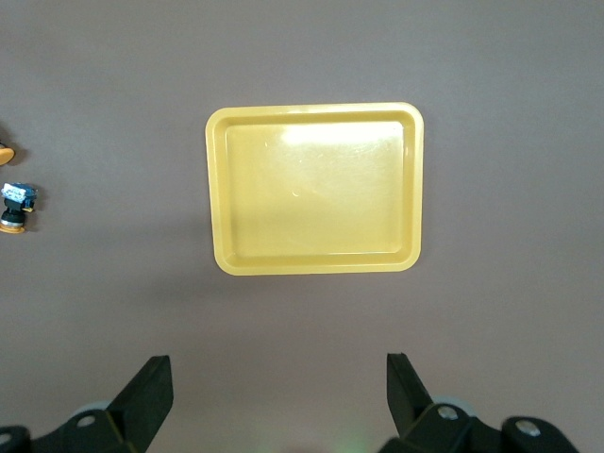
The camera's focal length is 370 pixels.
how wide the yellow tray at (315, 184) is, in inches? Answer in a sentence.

Side to side, the width of the yellow tray at (315, 184) is about 12.9 inches.

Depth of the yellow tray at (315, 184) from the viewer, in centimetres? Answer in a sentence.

Relative to the camera, the yellow tray at (315, 184) sits at a depth of 59.4 centimetres.

